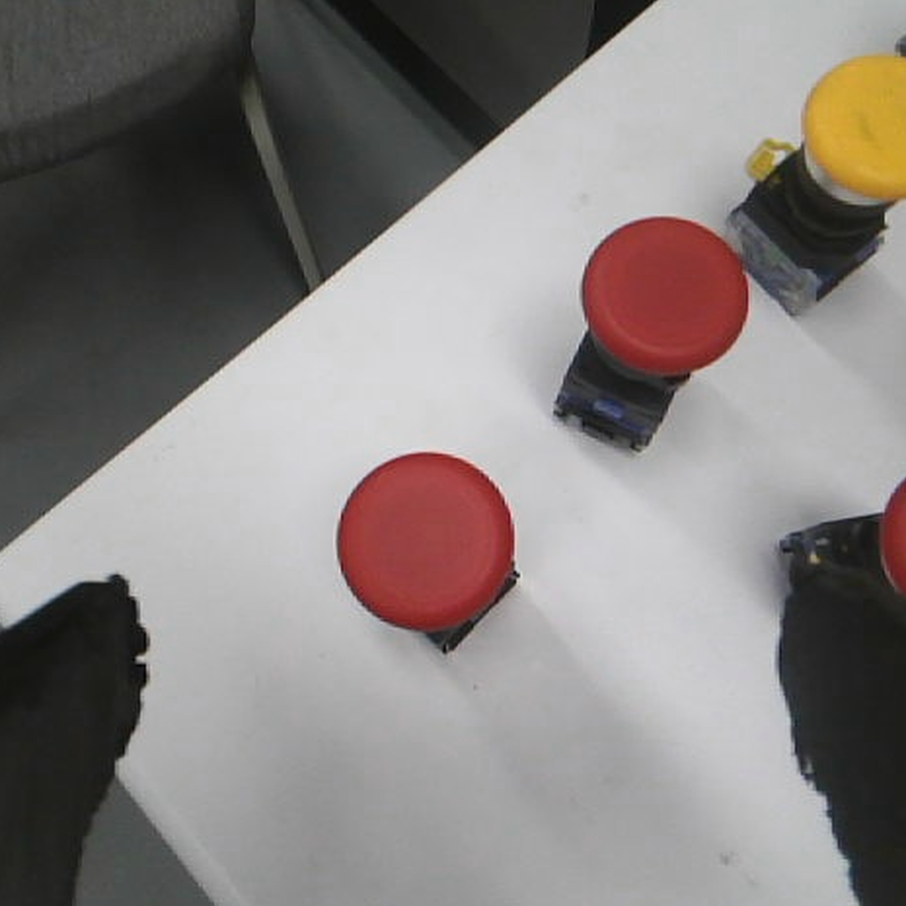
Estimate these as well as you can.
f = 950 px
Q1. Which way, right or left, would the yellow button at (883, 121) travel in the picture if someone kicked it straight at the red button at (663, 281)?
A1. left

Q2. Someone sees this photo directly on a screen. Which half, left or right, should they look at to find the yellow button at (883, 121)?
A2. right

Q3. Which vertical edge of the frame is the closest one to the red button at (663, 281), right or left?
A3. right

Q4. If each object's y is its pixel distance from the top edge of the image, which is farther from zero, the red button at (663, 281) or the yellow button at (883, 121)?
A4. the red button

